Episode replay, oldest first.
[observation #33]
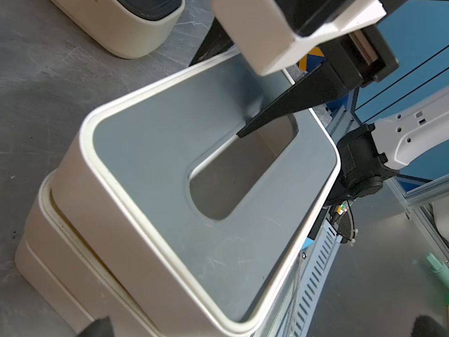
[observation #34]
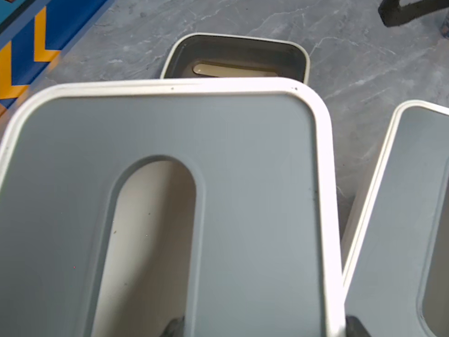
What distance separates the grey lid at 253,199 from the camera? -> Its depth is about 102 mm.
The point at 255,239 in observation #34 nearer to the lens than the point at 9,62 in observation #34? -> yes
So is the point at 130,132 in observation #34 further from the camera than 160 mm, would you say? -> no
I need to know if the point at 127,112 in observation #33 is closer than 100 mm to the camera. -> no
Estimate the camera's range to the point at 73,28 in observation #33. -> About 386 mm from the camera.
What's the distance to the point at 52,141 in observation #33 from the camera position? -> Depth: 320 mm.
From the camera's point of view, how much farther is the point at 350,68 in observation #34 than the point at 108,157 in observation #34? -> 349 mm more distance.
